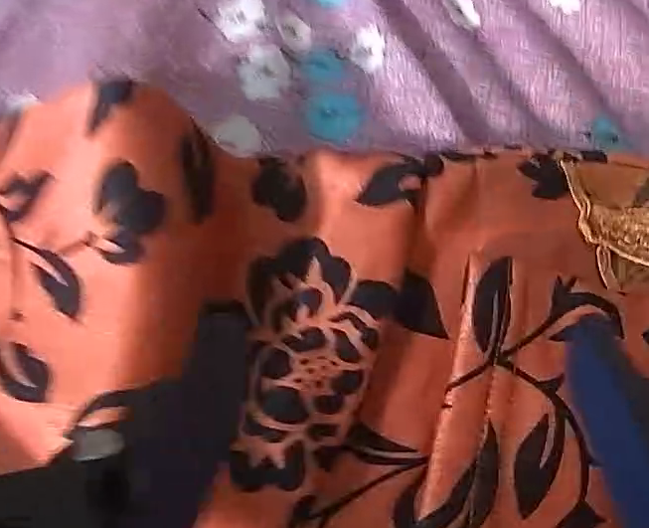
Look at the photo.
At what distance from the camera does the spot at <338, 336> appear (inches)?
6.7
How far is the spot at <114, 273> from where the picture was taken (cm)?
15.3
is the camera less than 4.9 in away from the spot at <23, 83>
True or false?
false
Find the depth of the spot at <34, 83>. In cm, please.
21.9
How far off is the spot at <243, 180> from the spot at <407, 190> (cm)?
5.4
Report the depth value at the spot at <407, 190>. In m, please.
0.194
